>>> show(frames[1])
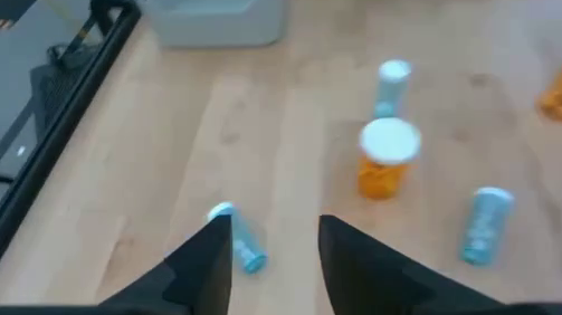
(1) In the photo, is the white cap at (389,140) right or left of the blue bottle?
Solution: right
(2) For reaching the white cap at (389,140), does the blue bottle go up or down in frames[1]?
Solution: up
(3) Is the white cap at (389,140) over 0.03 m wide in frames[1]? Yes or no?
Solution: Yes.
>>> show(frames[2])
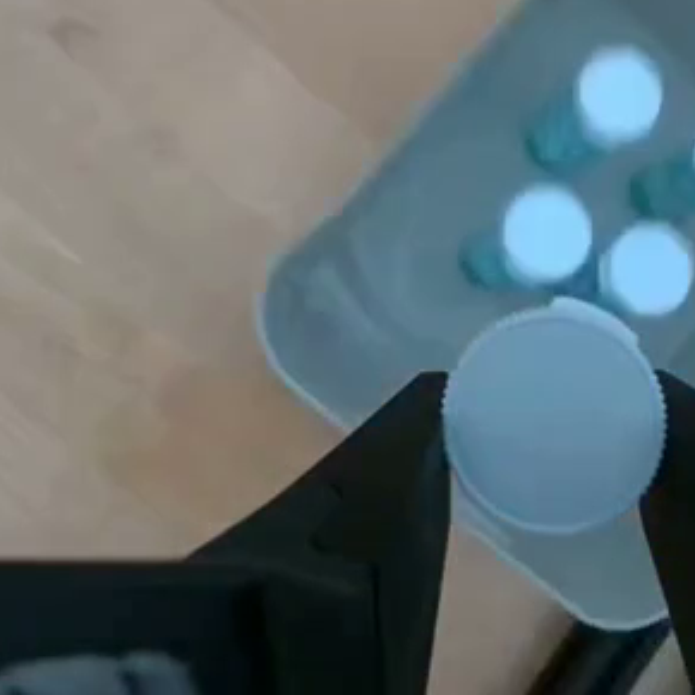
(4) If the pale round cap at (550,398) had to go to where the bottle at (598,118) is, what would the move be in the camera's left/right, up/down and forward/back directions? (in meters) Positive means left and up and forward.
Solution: -0.030, +0.058, +0.138
